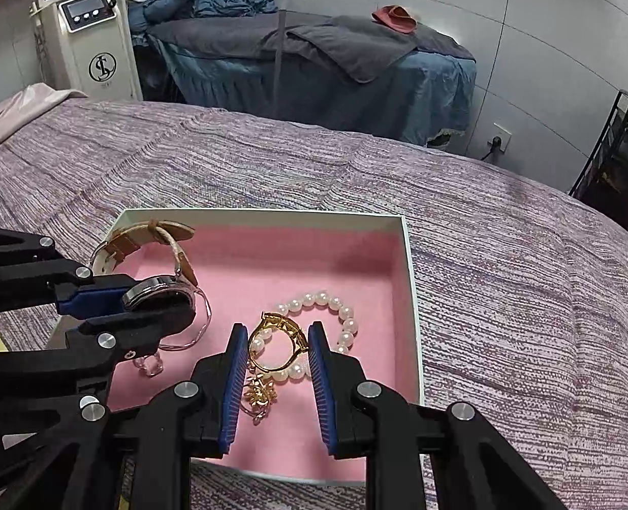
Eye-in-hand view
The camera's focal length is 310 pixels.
Not the pixel distance, the real one: how far is point 303,272 from point 370,291?
[A] 0.5 in [B] 0.9 in [C] 1.9 in
[C] 1.9 in
Does point 284,422 or point 305,137 sit farther from the camera?
[A] point 305,137 [B] point 284,422
[A] point 305,137
Which sits closer to the camera, point 370,291 or point 272,206, in this frame?
[A] point 370,291 [B] point 272,206
[A] point 370,291
In the actual world, point 305,137 is how far from point 284,422?
[A] 12.2 in [B] 59.9 in [C] 35.2 in [D] 20.7 in
[A] 12.2 in
If you measured straight from point 293,192 to point 272,206 with a ruler, what would you get?
[A] 0.5 in [B] 1.0 in
[B] 1.0 in
I need to know which of point 303,272 and point 293,192 is farther from the camera.
[A] point 293,192 [B] point 303,272
[A] point 293,192
